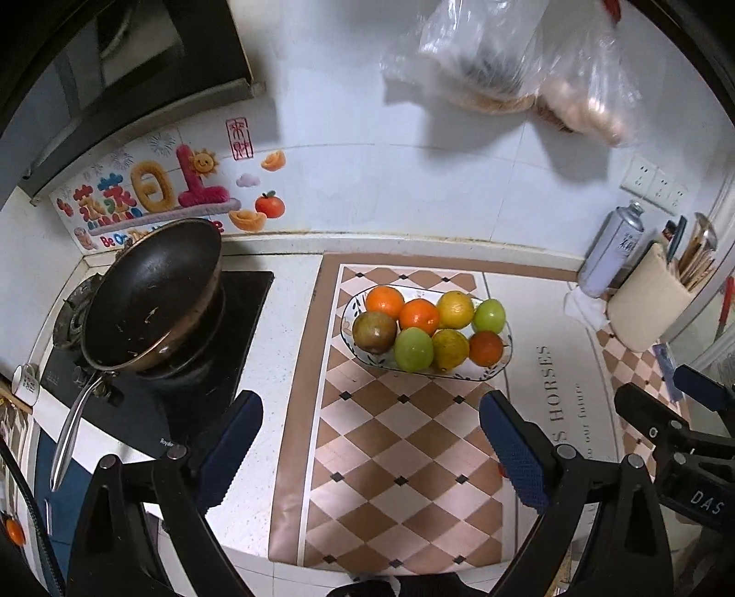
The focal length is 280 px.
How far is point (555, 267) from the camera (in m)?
0.56
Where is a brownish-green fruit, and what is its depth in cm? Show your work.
Pixel: (373, 328)
Edge pixels: (374, 311), (374, 354)
Size in the image = 354 − 311 = 43 px
Physical size ≈ 6.1 cm
Depth = focal length × physical size ÷ size in the image = 280 × 6.1 ÷ 43 = 39.7 cm
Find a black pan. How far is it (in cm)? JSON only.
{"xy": [151, 299], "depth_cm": 42.5}
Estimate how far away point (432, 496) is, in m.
0.31
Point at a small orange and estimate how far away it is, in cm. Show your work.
Pixel: (384, 299)
Edge pixels: (367, 295), (403, 306)
Size in the image = √((403 − 367)² + (306 − 295)²) = 38 px
Physical size ≈ 5.8 cm
Depth = focal length × physical size ÷ size in the image = 280 × 5.8 ÷ 38 = 42.7 cm
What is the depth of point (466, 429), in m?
0.36
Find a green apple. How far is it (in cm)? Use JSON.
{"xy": [488, 318], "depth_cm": 41.0}
